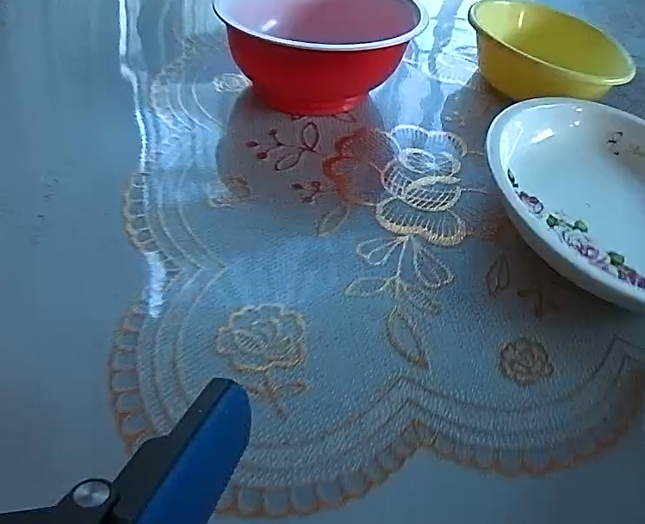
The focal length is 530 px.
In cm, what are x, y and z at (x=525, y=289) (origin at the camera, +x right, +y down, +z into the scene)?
(8.3, 1.2, 20.5)

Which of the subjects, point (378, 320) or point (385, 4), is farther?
point (385, 4)

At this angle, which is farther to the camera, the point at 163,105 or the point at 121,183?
the point at 163,105

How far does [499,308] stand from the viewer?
0.198 m

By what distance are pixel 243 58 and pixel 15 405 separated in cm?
18.5

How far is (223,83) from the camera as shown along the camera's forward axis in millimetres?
290

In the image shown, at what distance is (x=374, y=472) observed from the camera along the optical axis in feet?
0.505

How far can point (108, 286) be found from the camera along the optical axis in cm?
19.4

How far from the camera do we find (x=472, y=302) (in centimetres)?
19.9

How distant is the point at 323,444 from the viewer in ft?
0.525

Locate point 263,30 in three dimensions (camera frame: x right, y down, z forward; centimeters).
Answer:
(-4.0, -13.2, 28.6)

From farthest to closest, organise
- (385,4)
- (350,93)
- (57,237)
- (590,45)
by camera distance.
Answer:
1. (590,45)
2. (385,4)
3. (350,93)
4. (57,237)

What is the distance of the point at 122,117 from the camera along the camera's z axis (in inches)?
10.39

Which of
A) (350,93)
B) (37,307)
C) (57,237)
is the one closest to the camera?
(37,307)

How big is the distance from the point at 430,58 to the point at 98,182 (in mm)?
225

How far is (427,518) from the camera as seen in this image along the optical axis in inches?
5.69

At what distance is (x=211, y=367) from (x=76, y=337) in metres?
0.054

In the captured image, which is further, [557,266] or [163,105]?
[163,105]

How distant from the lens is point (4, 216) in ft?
0.700

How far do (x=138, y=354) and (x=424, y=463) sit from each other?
103 millimetres

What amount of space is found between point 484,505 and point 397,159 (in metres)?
0.168

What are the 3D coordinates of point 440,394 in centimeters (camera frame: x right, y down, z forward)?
(3.9, 4.5, 17.3)

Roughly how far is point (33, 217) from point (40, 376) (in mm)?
81
